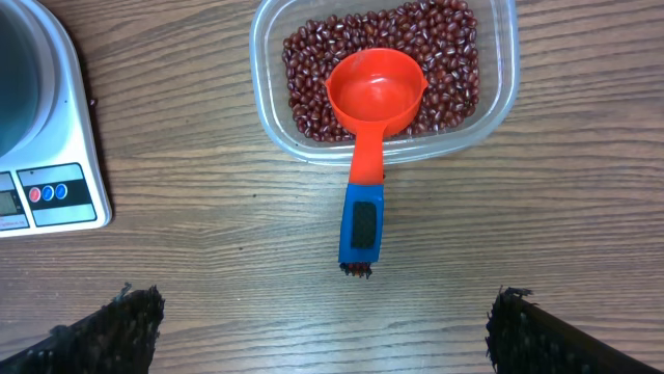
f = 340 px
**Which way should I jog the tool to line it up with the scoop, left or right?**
right

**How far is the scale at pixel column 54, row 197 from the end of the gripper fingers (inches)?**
13.1

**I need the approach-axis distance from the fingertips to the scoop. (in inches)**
7.2

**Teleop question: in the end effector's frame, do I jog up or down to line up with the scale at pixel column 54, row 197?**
down

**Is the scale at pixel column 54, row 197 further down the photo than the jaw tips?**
no

